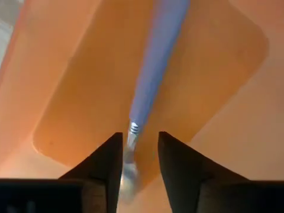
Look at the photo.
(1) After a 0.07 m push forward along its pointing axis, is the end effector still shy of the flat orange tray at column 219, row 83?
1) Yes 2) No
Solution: 2
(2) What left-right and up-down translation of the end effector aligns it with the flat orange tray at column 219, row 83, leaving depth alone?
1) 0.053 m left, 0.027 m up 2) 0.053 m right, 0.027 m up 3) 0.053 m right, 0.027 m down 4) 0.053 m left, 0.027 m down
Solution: 2
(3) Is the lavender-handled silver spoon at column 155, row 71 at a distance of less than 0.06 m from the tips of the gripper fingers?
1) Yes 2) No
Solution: 1
